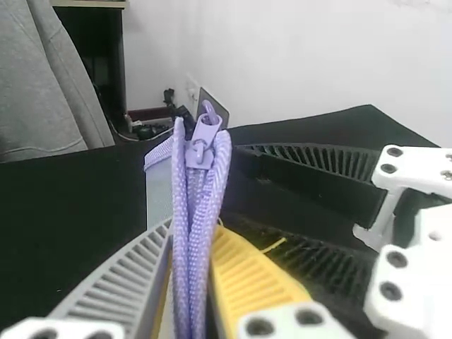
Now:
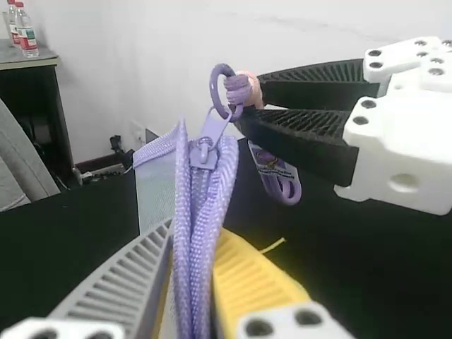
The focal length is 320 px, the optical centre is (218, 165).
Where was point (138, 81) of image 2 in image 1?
[201, 36]
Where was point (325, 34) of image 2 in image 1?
[423, 16]
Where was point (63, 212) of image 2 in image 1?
[113, 164]
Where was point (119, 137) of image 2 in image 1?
[172, 91]
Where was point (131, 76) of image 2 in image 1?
[194, 30]
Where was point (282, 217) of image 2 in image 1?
[333, 214]
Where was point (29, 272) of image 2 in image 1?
[74, 218]
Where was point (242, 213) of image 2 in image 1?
[290, 201]
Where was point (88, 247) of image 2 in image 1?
[132, 204]
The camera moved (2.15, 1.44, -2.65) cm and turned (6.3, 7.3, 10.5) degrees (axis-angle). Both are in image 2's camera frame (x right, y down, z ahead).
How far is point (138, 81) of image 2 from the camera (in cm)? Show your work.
Match in image 1: (201, 36)
Lens distortion: small
Corrected for the turn = (201, 36) rotated by (-6.3, -7.3, -10.5) degrees = (141, 82)
Parallax in x = 141 - 138 = 3 px, too small to triangulate
Depth: about 148.8 cm
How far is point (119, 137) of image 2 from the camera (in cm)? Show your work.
Match in image 1: (172, 91)
Lens distortion: small
Corrected for the turn = (172, 91) rotated by (-6.3, -7.3, -10.5) degrees = (121, 139)
Parallax in x = 121 - 119 = 2 px, too small to triangulate
Depth: about 186.6 cm
